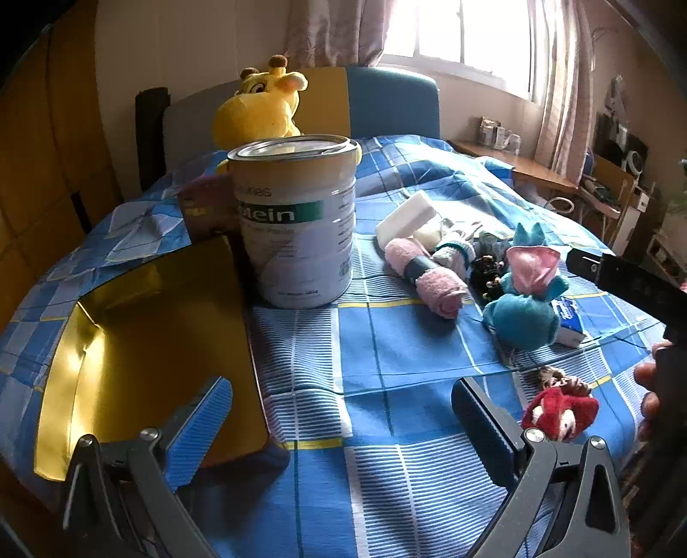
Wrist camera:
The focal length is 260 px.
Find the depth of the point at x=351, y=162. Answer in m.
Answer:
0.212m
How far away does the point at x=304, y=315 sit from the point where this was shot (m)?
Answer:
0.280m
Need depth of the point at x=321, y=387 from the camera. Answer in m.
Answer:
0.209m
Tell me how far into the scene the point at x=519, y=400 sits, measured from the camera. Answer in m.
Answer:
0.195m
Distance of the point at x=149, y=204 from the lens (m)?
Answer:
0.577m
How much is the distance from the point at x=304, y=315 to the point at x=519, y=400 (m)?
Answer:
0.238m
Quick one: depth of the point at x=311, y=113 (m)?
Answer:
0.778m
